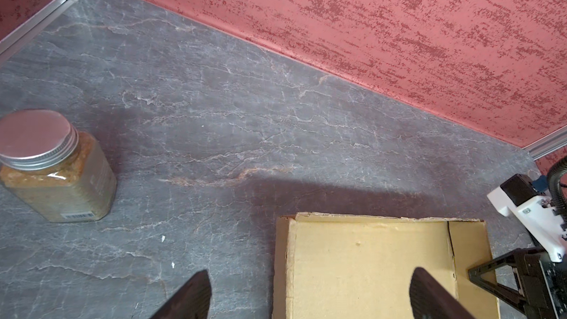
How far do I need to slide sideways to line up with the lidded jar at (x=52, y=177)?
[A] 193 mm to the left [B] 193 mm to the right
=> [A] 193 mm to the left
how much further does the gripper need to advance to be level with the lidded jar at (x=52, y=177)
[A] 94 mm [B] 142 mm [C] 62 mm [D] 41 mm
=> [A] 94 mm
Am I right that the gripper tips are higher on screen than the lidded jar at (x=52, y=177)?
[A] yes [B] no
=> [B] no
